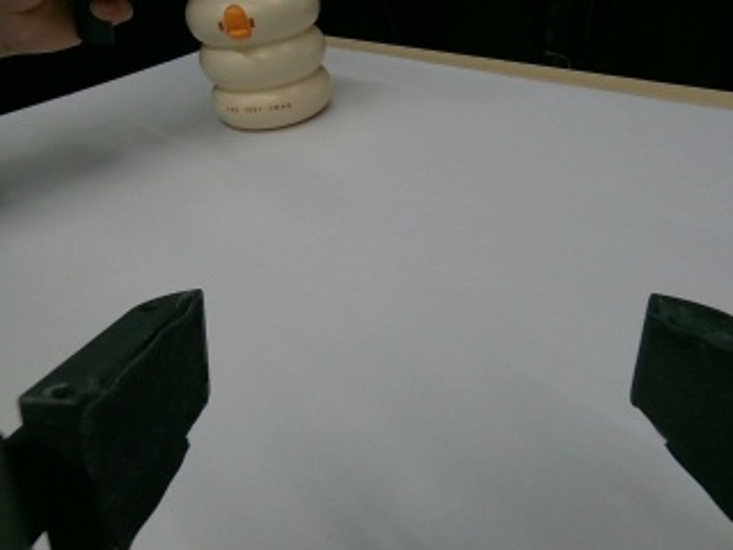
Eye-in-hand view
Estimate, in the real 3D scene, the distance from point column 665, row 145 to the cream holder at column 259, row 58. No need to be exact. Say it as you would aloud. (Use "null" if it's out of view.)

Two hundred eighty-six millimetres

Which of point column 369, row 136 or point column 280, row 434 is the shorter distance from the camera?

Point column 280, row 434

